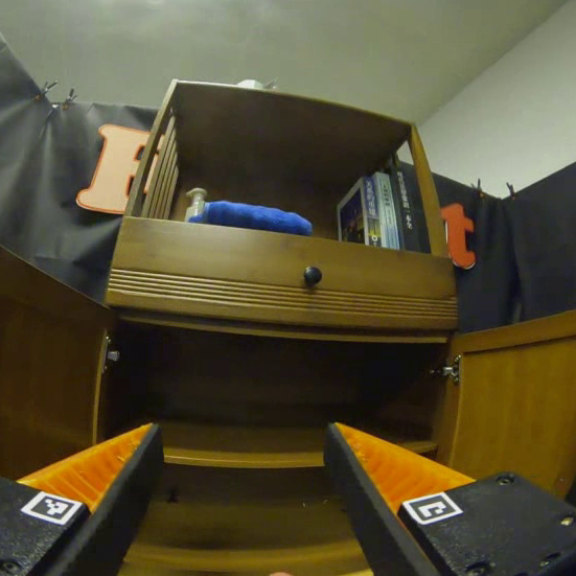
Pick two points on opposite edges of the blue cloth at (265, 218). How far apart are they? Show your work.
True size: about 16.8 cm
Opposite edges: (204, 210), (311, 224)
Apparent size = sqrt((311 - 204)^2 + (224 - 210)^2) = 108 px
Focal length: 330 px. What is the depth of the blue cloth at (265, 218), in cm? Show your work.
Distance from the camera = focal length * true size / apparent size = 330 * 16.8 / 108 = 51.3 cm
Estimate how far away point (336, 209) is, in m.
0.86
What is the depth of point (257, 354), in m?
0.73
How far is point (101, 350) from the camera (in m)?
0.38
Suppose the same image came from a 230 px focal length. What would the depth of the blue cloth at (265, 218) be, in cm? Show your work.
Distance from the camera = focal length * true size / apparent size = 230 * 16.8 / 108 = 35.8 cm
